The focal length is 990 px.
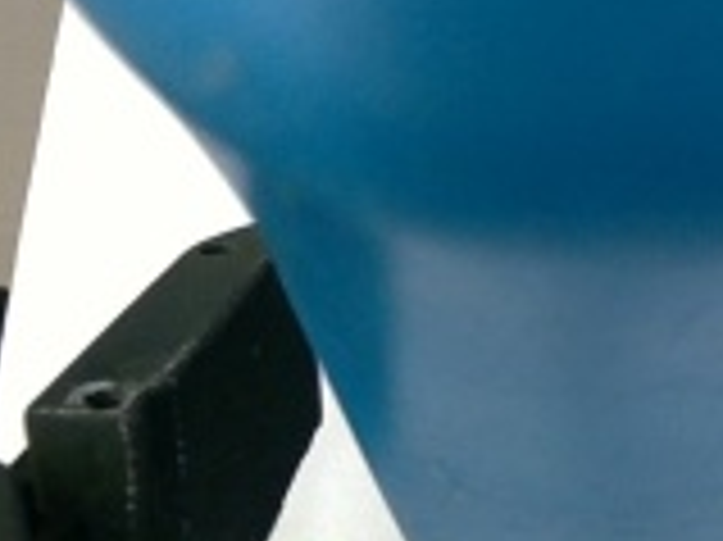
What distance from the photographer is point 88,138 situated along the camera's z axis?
0.799ft

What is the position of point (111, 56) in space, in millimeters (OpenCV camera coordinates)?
(-60, -53, 257)

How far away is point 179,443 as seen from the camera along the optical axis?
0.248 ft

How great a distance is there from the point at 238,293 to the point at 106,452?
2.0 cm

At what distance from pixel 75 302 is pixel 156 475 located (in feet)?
0.499

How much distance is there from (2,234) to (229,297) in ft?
3.474

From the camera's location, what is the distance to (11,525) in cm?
6.7

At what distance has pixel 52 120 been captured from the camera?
25.0 cm

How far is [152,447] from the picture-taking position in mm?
73

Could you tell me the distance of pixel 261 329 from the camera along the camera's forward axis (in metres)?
0.090

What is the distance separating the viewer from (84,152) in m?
0.242

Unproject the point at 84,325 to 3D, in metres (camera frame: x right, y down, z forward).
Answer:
(-0.054, 0.011, 0.215)

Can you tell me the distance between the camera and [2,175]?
113.1 cm

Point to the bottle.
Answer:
[688,20]
